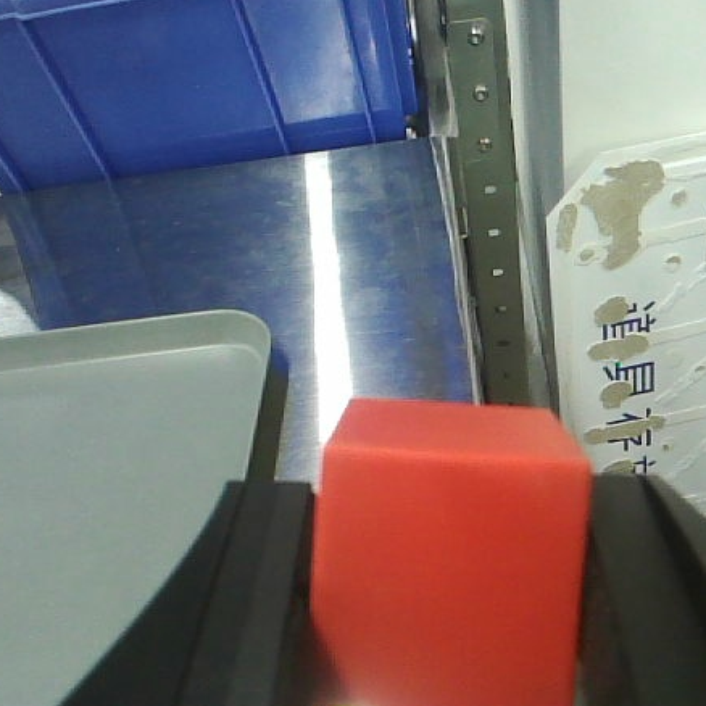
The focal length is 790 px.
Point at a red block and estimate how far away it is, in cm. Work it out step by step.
Pixel: (453, 503)
Edges: (315, 550), (582, 567)
Span in pixels = √((582 - 315)² + (567 - 550)²) = 268 px
Actual span ≈ 3.1 cm
Distance = focal length · actual span / span in pixels = 790 · 3.1 / 268 = 9.1 cm
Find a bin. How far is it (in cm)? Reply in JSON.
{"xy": [149, 65], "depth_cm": 54.8}
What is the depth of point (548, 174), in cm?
91.1
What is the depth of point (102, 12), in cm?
51.4
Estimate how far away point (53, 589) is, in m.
0.322
